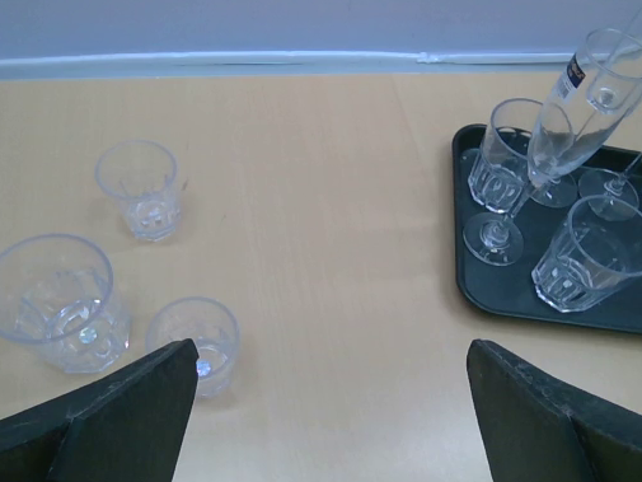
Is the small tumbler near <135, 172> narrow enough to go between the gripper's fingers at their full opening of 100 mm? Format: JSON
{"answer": true}

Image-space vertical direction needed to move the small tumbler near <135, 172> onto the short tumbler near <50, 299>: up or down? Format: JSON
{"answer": "down"}

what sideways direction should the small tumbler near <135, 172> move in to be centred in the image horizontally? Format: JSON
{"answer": "right"}

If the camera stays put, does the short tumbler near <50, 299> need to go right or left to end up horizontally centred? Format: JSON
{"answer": "right"}

